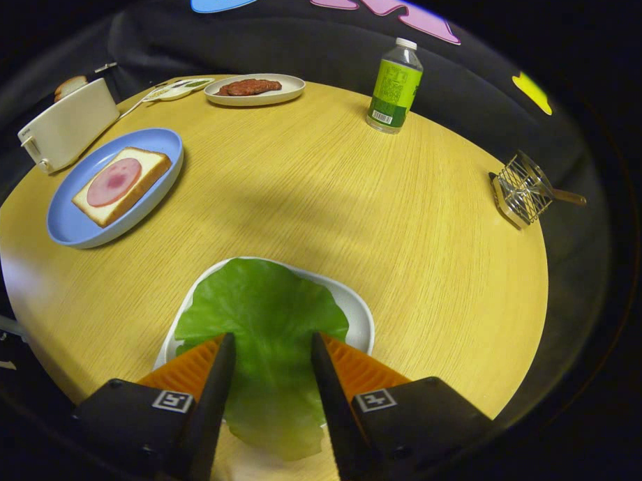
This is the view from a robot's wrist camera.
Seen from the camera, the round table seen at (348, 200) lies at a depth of 0.23 metres.
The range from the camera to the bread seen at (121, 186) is 0.17 metres.
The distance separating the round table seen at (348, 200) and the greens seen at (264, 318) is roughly 0.16 metres.
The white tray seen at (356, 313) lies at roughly 0.16 metres from the camera.
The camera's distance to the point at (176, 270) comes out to 0.17 metres.
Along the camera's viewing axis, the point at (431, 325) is 0.17 metres out.
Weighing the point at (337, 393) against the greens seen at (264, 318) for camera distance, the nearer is the point at (337, 393).
